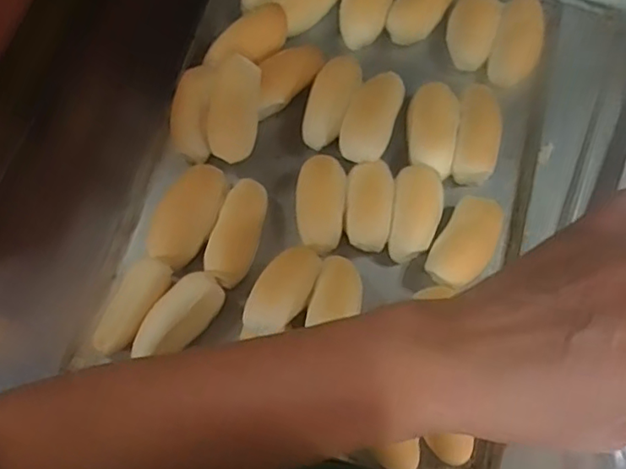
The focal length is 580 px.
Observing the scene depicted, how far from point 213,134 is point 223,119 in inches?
0.60

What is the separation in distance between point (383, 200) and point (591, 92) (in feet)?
0.733

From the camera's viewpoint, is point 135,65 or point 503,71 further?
point 135,65

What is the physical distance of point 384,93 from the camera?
1.559ft

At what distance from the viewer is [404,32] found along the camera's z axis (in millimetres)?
526

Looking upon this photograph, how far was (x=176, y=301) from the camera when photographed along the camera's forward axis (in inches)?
17.10

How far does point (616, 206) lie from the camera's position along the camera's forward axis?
0.233 metres

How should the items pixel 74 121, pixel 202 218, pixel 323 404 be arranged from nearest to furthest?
pixel 323 404 → pixel 202 218 → pixel 74 121

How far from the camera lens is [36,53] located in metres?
0.582

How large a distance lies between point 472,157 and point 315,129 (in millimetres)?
133

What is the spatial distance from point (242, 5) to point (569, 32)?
30.2cm

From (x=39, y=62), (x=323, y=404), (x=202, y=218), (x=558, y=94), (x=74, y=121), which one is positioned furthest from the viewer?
(x=74, y=121)

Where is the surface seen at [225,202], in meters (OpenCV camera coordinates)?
(-0.071, -0.026, 0.469)

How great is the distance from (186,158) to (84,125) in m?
0.236

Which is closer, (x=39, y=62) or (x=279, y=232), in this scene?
(x=279, y=232)

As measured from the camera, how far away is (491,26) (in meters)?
0.515

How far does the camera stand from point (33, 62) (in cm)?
58.1

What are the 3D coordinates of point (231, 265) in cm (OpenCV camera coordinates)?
(-6.5, 2.5, 46.5)

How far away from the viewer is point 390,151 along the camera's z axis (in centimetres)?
50.4

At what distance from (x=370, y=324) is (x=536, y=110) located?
35.5cm

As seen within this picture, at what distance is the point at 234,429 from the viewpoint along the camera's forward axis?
0.231 metres

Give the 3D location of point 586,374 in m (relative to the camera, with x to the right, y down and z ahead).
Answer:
(0.090, 0.046, 0.189)

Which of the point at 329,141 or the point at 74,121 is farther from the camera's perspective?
the point at 74,121
